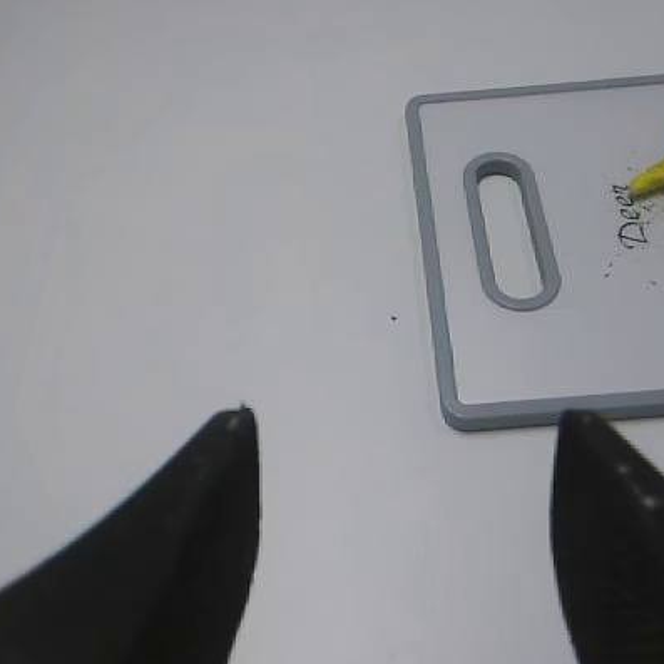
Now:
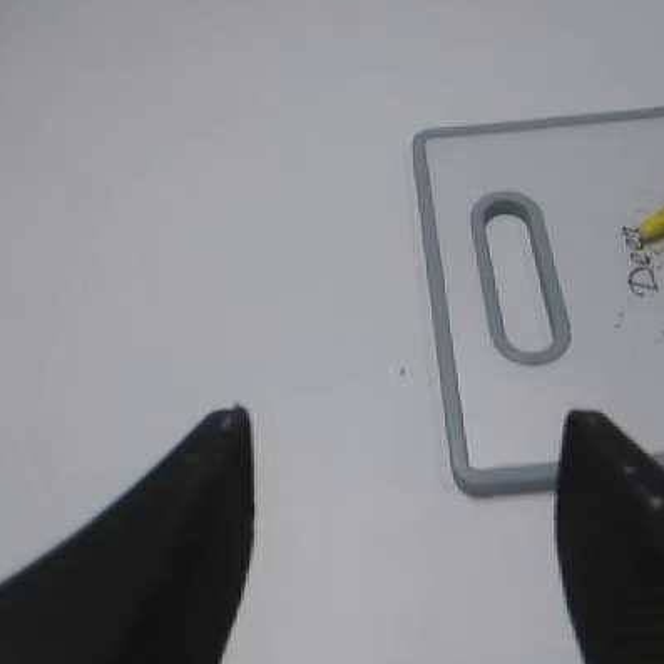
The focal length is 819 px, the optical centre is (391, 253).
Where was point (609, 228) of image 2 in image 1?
[599, 186]
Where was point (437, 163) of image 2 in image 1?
[429, 125]
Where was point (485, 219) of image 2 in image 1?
[477, 178]
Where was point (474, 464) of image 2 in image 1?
[463, 400]
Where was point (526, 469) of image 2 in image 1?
[517, 405]
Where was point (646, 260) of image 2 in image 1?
[635, 215]
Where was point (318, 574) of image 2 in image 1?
[308, 507]
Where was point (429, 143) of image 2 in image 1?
[422, 107]
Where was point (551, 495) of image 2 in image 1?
[540, 434]
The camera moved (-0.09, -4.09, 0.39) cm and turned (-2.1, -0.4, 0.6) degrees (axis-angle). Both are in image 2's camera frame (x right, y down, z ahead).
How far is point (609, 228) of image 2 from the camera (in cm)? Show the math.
Same point in image 1: (599, 186)
Lens distortion: small
Corrected for the turn = (599, 186) rotated by (2.1, 0.4, -0.6) degrees = (605, 153)
Shift in y = 153 - 228 = -75 px
Pixels from centre = 153 - 253 = -100 px
Depth = (focal length * move down - pixels from centre * move ahead) / shift = (819 * (-4.09) - (-100) * 0.39) / (-75) = (-3349.71 - (-39)) / (-75) = -3310.71 / (-75) = 44.1 cm
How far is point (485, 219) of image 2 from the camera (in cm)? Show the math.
Same point in image 1: (477, 178)
Lens distortion: small
Corrected for the turn = (477, 178) rotated by (2.1, 0.4, -0.6) degrees = (482, 147)
Shift in y = 147 - 219 = -72 px
Pixels from centre = 147 - 253 = -106 px
Depth = (focal length * move down - pixels from centre * move ahead) / shift = (819 * (-4.09) - (-106) * 0.39) / (-72) = (-3349.71 - (-41.34)) / (-72) = -3308.37 / (-72) = 45.9 cm
